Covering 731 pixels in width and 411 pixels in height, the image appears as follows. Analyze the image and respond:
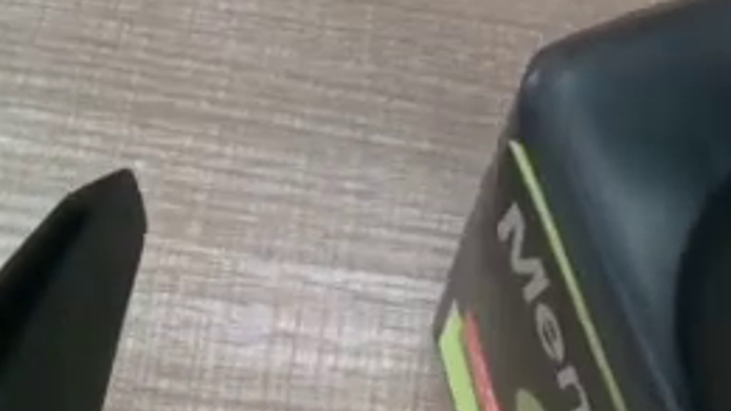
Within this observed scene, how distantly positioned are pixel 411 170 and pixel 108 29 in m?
0.061

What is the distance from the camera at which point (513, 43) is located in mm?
175

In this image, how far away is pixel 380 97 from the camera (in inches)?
6.69

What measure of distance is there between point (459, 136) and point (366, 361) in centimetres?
4.5

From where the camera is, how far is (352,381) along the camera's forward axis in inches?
6.16

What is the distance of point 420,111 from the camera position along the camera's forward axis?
17.0 centimetres

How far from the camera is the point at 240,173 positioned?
165 mm

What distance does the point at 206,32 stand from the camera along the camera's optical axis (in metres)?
0.172

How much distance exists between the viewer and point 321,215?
16.4 cm

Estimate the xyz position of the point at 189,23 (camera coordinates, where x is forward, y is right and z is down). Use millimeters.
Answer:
(172, -32, -33)

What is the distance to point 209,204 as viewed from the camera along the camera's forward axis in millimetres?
163

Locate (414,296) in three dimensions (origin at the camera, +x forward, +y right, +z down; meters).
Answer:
(0.161, 0.008, 0.016)

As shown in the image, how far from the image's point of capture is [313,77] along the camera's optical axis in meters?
0.170

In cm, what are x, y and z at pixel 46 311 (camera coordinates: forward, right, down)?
(9.5, -3.3, 1.1)

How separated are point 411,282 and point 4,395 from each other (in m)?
0.086

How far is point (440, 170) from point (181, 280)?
1.96 inches
